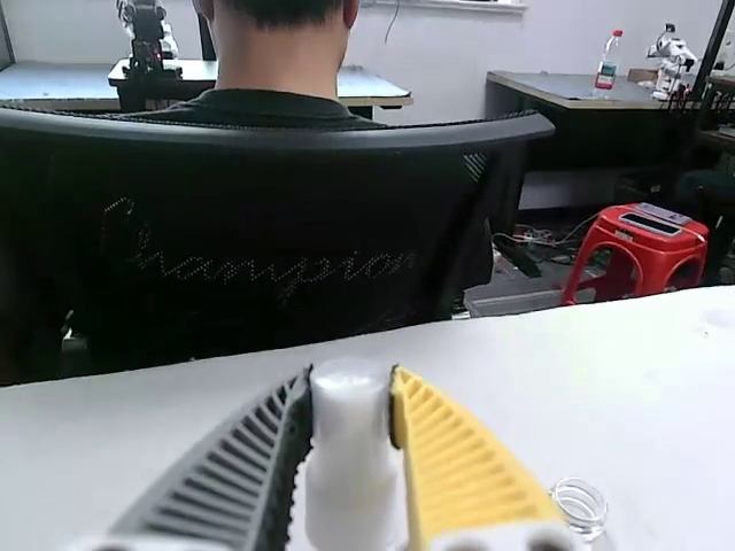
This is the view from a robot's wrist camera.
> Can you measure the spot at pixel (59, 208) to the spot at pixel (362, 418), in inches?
16.2 inches
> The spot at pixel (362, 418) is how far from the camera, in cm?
12.0 centimetres
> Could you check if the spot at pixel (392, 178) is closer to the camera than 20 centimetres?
No
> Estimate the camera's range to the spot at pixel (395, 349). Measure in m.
0.419 metres
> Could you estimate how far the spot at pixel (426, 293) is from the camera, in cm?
59.3 centimetres
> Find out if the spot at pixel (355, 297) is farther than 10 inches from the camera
Yes
